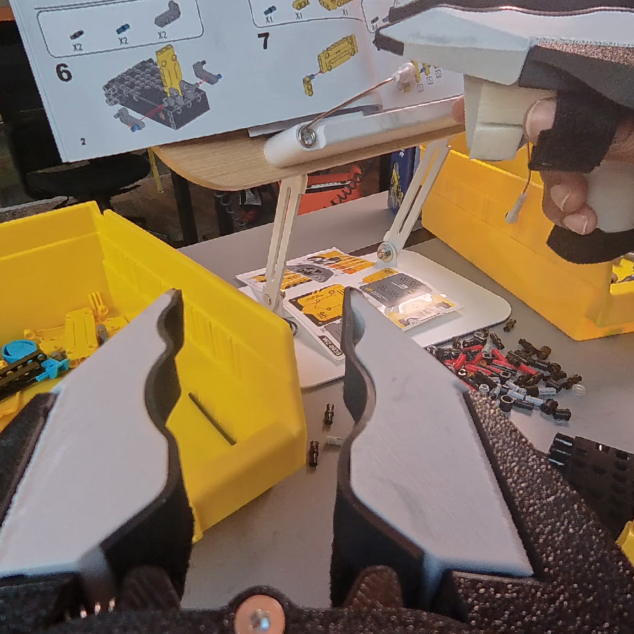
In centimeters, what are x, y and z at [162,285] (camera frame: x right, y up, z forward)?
(-10.8, 2.0, 29.5)

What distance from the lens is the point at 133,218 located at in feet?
8.316

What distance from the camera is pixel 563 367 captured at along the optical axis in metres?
0.333

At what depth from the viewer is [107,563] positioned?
0.189ft

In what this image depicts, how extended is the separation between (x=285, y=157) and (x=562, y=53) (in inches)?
5.00

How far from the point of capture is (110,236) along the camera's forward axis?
35.9 centimetres

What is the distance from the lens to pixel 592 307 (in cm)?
33.2

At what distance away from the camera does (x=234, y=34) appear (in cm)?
22.1

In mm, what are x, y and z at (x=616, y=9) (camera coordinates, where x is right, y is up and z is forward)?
(107, 111, 183)

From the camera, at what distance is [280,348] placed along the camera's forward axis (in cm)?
20.2

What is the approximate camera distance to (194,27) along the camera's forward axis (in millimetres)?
214
